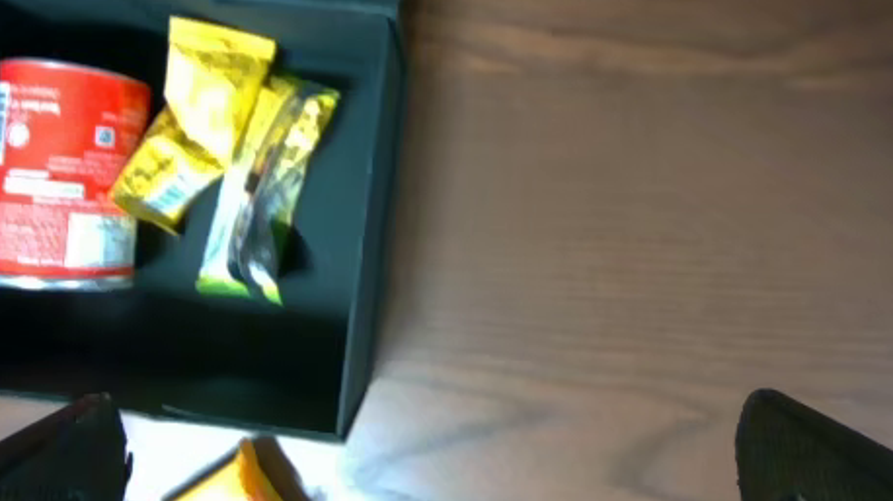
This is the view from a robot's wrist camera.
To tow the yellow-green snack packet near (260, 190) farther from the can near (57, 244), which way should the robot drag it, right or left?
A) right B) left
A
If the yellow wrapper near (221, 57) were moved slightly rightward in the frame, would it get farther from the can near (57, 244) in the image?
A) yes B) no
A
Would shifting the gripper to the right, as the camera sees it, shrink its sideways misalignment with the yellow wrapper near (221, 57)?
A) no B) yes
A
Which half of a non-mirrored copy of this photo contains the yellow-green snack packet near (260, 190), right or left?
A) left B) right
A
